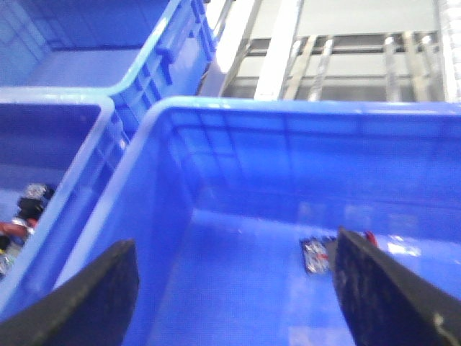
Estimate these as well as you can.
* **gripper tip distance to the box at [238, 114] (centimeters):** 26
